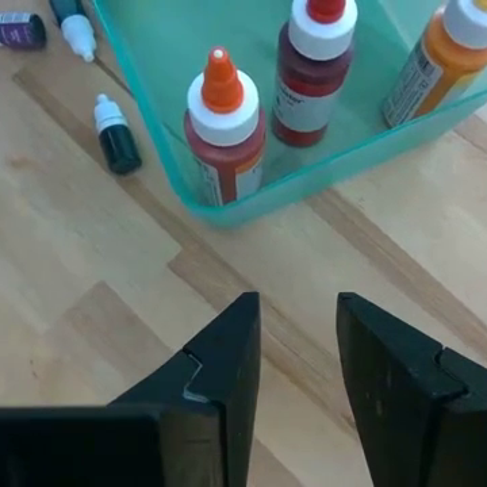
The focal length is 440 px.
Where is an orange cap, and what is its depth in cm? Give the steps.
Pixel: (221, 88)
Opposite edges: (204, 80), (238, 80)
Apparent size = 238 - 204 = 34 px
Real size ≈ 1.2 cm
Depth = focal length × real size / apparent size = 440 × 1.2 / 34 = 15.5 cm
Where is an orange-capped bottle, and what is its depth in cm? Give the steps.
Pixel: (459, 46)
Opposite edges: (419, 42), (475, 75)
Apparent size = √((475 - 419)² + (75 - 42)²) = 65 px
Real size ≈ 3.1 cm
Depth = focal length × real size / apparent size = 440 × 3.1 / 65 = 21.0 cm
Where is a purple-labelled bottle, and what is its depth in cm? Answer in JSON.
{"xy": [14, 29], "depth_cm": 25.8}
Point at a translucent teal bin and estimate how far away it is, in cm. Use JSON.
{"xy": [164, 33], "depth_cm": 28.1}
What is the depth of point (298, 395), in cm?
23.4
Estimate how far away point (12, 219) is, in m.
0.250
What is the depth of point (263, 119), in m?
0.185
